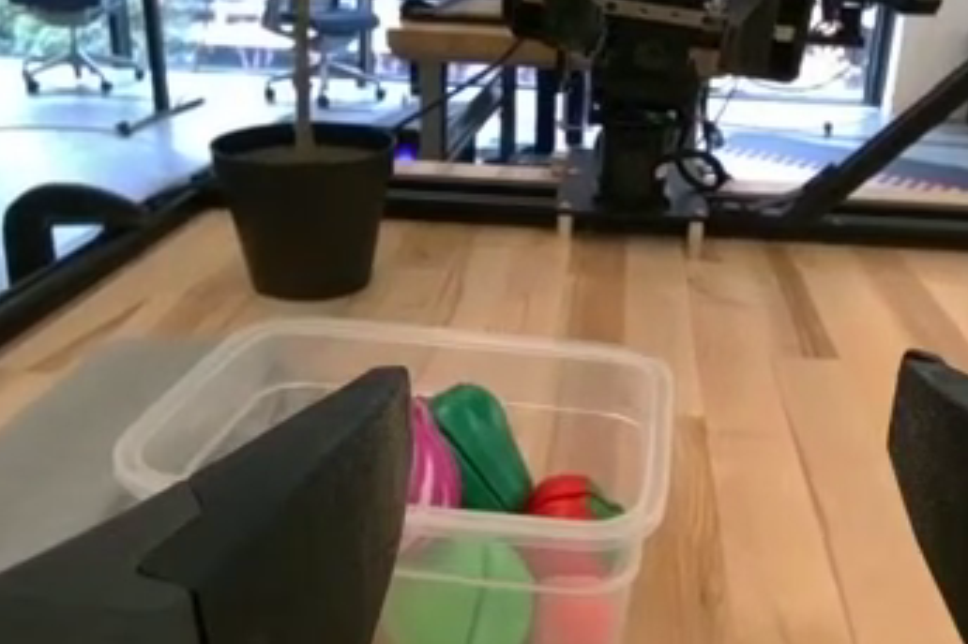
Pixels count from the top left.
Measured left/right from the fingertips, the ball at [454, 622] sits 0.04 m left.
Looking through the wrist camera, the vertical separation between the gripper's forward line and the ball at [454, 622] is 0.15 m down.
The approach depth from the fingertips to the ball at [454, 622] is about 0.13 m.
